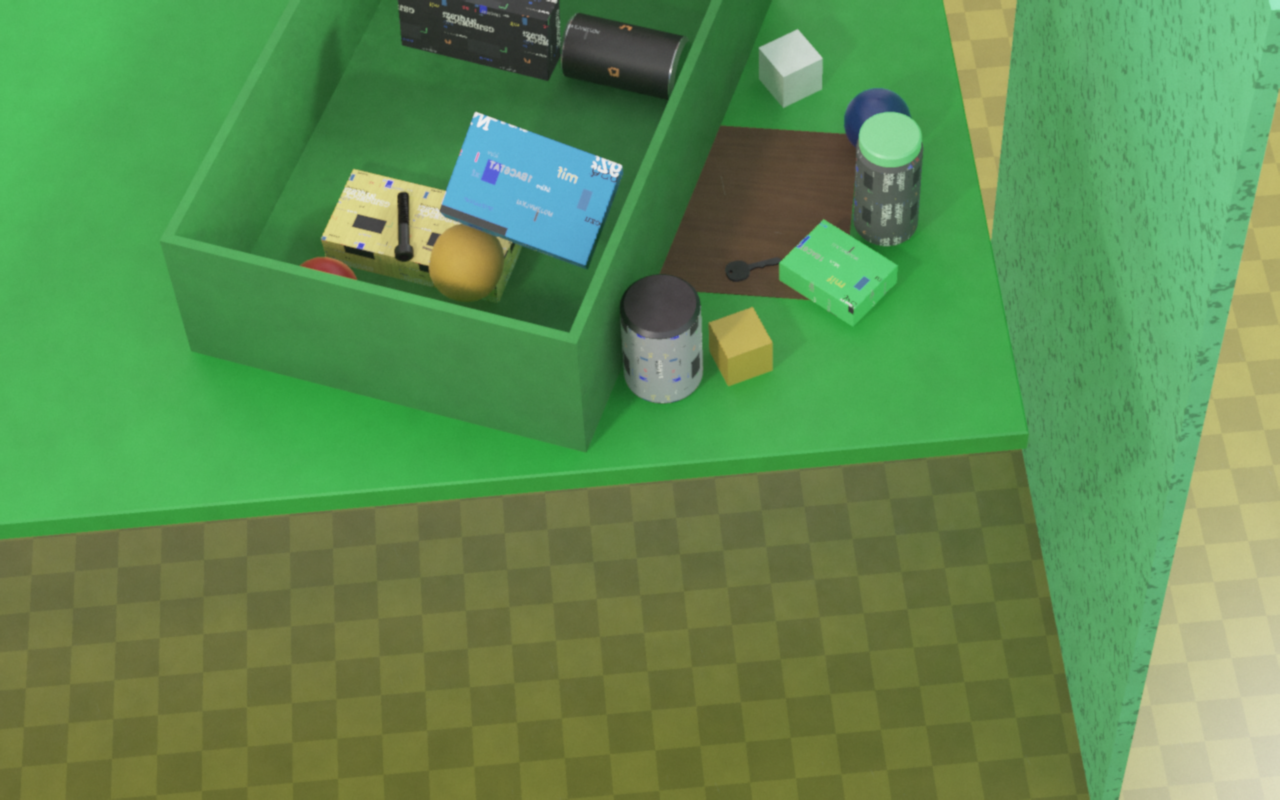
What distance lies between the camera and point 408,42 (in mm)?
2814

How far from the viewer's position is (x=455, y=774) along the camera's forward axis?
3326 mm

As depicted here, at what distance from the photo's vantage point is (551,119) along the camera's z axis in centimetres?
282.5

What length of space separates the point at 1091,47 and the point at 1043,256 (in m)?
0.451

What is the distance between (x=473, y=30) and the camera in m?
2.769

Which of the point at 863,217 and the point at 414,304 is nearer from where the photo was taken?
the point at 414,304

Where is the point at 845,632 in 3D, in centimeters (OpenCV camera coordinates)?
(25.1, 28.4, 341.8)

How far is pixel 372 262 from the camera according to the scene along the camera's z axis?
106.51 inches

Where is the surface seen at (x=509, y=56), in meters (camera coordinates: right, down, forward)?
(-0.130, -0.341, 2.782)

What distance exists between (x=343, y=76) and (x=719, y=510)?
2.965ft

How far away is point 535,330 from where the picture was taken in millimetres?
2465

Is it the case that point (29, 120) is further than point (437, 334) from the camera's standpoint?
Yes

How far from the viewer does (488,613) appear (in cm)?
345.2

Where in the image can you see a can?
[661,338]

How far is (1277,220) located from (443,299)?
4.910 feet

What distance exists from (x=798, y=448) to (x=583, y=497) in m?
0.985

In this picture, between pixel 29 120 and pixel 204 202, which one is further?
pixel 29 120

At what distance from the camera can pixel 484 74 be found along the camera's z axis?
9.395 feet

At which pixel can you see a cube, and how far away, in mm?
(790,68), 2796 mm
